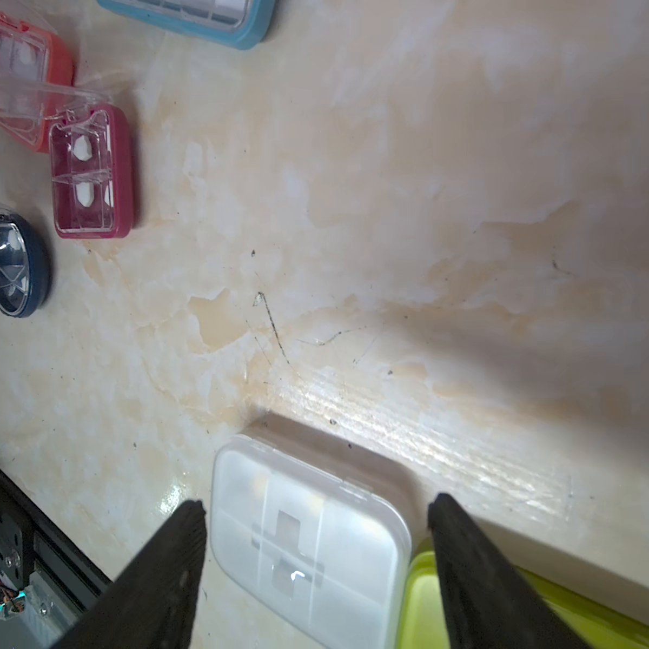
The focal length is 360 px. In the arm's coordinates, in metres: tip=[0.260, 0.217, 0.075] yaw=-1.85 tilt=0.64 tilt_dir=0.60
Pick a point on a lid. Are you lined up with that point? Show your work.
Lid: pixel (309, 542)
Where the gripper would land, going straight down: (401, 434)
Error right in the picture: about -0.035 m
Error up in the picture: about -0.046 m
Picture right, in the arm's axes = (cos(yaw), sin(yaw)) = (cos(-1.85), sin(-1.85)) = (-0.276, -0.961)
Picture up, in the arm's axes = (-sin(yaw), cos(yaw)) = (0.961, -0.276)
Move = error right * picture right + error up * picture up = -0.035 * (-0.276, -0.961) + (-0.046) * (0.961, -0.276) = (-0.035, 0.046) m
New position = tip + move = (0.260, 0.217) + (-0.035, 0.046) = (0.225, 0.263) m
Length of the move = sqrt((-0.035)^2 + 0.046^2) = 0.058 m
Lined up (within 0.02 m)? 0.058 >= 0.02, so no
